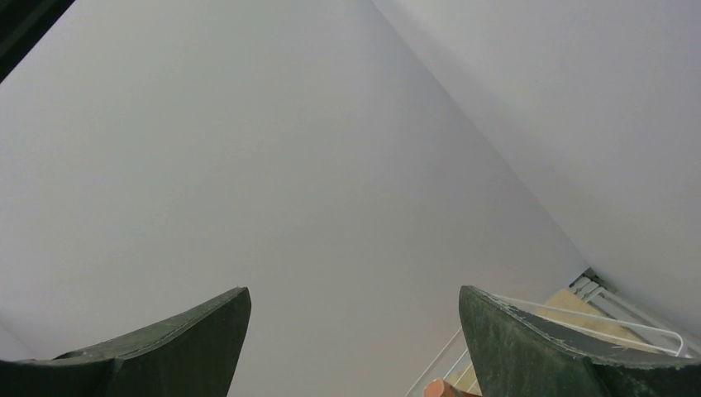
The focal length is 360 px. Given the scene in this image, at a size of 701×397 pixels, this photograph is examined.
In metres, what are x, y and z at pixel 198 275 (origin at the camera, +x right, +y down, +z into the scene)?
(-0.369, 0.168, 0.834)

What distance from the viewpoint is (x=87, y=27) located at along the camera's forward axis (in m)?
0.743

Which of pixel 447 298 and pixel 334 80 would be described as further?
pixel 447 298

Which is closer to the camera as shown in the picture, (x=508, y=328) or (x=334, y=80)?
(x=508, y=328)

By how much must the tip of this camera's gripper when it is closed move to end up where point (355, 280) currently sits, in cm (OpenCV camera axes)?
(-0.2, 14.7, 69.8)

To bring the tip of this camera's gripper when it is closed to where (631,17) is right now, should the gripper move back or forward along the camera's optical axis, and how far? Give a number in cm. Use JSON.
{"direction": "forward", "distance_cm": 12.1}

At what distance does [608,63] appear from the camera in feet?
1.053

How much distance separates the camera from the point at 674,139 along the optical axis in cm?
31.9

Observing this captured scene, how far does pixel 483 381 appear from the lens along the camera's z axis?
0.386 feet

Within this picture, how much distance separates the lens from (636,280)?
2.088 feet

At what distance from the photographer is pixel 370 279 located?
843mm

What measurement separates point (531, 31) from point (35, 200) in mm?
1027

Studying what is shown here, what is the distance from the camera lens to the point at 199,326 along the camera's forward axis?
98 millimetres

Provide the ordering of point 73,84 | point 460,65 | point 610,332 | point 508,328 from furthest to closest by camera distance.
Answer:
point 73,84 > point 610,332 > point 460,65 > point 508,328

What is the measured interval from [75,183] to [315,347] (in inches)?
26.29

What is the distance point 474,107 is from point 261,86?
0.445 metres

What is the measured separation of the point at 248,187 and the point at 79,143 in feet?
1.253

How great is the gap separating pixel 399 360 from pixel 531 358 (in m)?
0.867

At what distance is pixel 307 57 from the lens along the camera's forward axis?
2.494ft

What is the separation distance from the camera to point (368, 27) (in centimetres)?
75.2

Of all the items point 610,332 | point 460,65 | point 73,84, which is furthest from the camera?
point 73,84

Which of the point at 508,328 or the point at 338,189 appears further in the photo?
the point at 338,189

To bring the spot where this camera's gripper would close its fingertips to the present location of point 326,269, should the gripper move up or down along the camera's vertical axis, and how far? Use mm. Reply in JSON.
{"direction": "down", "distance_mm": 118}

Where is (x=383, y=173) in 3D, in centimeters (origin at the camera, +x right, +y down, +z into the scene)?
(6.0, -6.6, 80.2)

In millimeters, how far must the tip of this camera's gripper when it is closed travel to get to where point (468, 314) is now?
46

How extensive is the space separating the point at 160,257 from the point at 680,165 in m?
0.919

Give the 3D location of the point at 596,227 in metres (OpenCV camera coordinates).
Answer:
(0.416, 0.042, 0.617)
